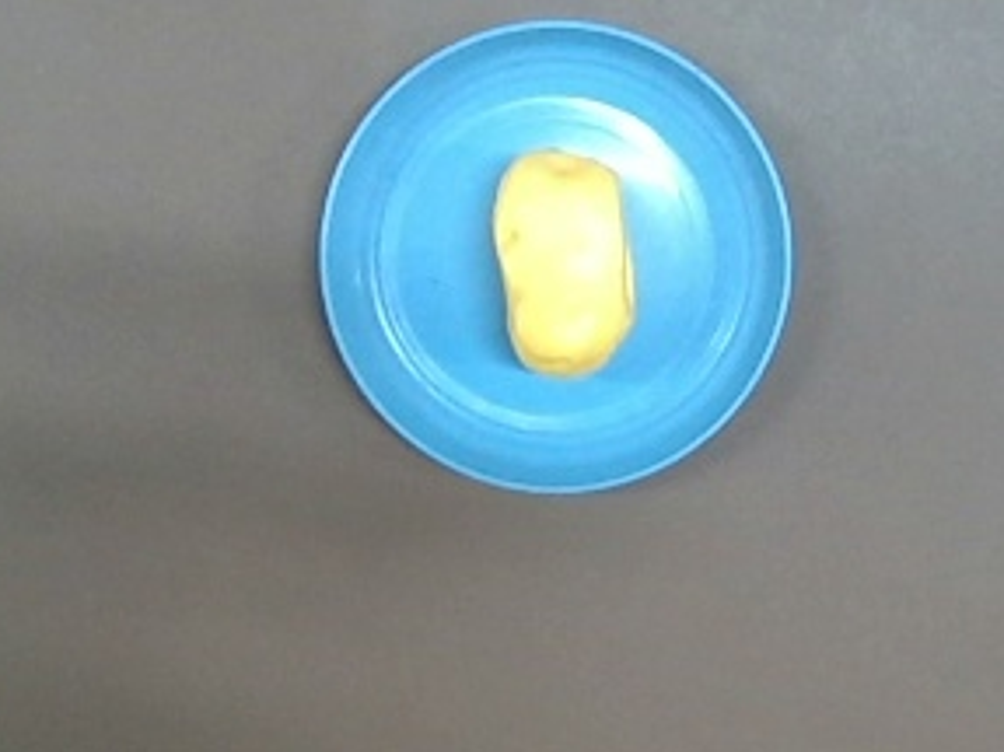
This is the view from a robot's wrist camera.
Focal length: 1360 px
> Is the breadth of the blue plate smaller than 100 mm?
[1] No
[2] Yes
1
